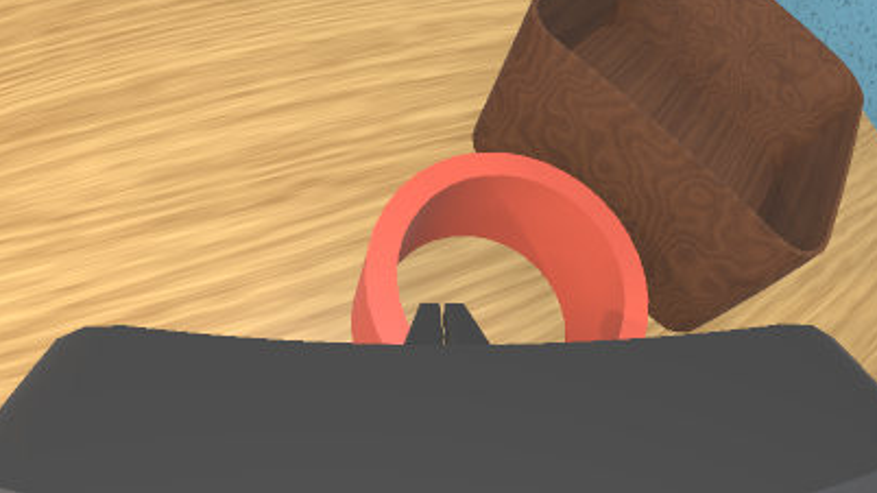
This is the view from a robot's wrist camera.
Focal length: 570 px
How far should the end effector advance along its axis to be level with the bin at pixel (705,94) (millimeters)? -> ~191mm
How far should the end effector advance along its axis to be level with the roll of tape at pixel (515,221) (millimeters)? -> ~85mm
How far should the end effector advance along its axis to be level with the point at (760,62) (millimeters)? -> ~159mm
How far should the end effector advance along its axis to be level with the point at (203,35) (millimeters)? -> ~159mm
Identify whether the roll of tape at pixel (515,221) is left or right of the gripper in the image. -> right
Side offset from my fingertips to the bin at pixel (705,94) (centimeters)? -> right by 17.1cm
